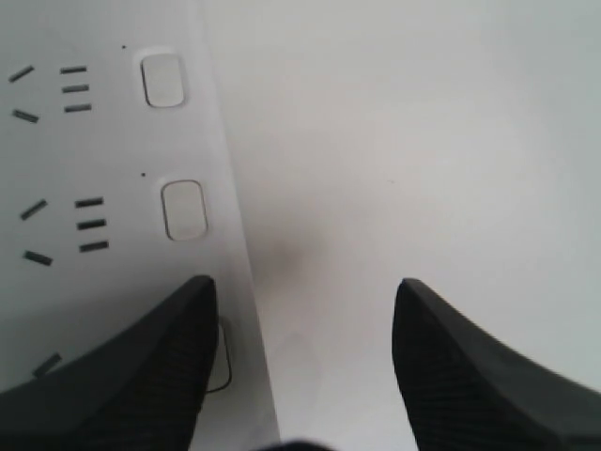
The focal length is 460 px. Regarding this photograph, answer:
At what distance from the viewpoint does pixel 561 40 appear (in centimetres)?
19.9

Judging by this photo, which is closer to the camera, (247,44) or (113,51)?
(113,51)

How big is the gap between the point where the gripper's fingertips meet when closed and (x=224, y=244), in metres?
0.035

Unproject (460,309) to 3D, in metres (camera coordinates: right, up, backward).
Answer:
(0.057, -0.037, -0.166)

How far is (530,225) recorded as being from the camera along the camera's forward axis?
0.177 metres

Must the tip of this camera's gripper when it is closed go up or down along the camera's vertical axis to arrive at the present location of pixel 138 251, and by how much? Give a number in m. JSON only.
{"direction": "up", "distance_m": 0.021}

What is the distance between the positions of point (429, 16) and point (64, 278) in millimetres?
166

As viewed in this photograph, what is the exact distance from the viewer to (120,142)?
0.135m

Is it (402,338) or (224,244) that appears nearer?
(402,338)

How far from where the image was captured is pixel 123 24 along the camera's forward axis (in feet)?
0.470

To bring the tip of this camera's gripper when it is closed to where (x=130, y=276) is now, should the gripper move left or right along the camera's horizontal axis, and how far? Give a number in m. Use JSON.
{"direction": "left", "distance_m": 0.047}

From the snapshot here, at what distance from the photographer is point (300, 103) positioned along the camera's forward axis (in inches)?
6.89

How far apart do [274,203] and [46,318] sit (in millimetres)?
78

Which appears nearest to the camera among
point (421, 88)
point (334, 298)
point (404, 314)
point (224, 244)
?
point (404, 314)

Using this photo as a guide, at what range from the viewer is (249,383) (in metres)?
0.127

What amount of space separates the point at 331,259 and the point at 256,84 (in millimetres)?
71

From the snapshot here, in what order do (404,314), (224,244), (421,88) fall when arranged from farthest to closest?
1. (421,88)
2. (224,244)
3. (404,314)

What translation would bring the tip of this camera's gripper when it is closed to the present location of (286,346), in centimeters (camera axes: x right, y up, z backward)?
(-0.6, -1.3, -3.4)

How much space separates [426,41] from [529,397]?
15.7 cm

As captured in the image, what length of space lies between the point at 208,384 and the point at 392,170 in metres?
0.100

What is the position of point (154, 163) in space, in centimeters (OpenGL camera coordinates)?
(-4.2, 1.3, -13.5)

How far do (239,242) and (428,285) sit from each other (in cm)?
7.2

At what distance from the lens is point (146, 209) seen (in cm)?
13.1

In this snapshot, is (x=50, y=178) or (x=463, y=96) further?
(x=463, y=96)

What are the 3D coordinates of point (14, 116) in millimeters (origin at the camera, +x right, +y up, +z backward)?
(-80, 25, -131)

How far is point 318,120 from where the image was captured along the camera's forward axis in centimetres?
17.5

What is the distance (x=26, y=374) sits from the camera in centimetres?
11.4
